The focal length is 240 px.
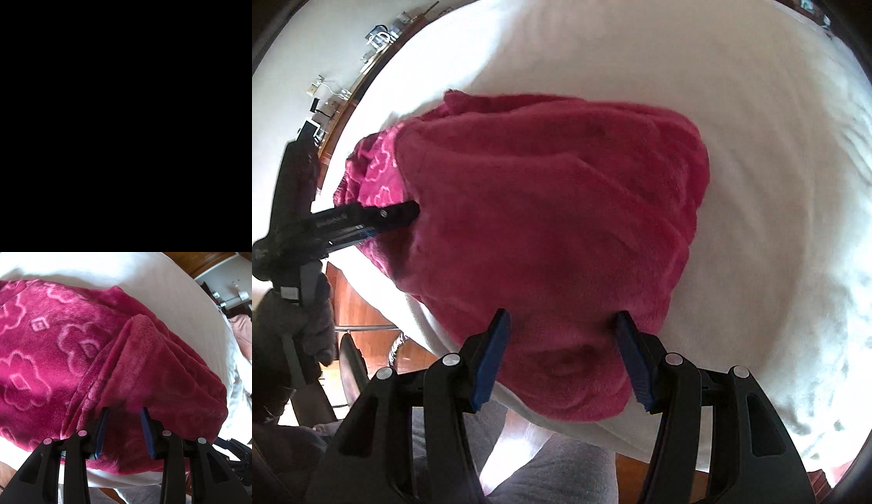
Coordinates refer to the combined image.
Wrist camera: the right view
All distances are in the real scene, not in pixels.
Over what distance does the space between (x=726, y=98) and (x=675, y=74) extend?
0.048 meters

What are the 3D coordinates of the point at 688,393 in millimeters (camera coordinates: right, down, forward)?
(40, 43, 57)

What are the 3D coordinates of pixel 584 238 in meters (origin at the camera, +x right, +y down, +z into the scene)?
(0.013, -0.008, 0.121)

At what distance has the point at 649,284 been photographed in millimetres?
116

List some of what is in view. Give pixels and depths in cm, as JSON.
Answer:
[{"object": "bed", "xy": [736, 117], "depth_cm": 12.2}, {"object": "pants", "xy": [554, 217], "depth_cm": 12.4}]

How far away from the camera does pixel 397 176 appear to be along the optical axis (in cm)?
23.7

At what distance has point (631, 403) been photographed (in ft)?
0.450

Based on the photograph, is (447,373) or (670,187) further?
(670,187)

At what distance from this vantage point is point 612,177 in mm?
120

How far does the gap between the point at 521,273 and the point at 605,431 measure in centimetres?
13.7

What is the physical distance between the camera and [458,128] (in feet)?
0.455

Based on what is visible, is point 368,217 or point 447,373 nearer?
point 447,373

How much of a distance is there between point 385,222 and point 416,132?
0.075m

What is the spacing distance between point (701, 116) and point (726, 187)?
58 millimetres

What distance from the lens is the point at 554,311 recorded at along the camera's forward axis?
0.123 m

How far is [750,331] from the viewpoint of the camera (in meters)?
0.123

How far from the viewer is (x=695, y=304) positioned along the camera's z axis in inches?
5.58
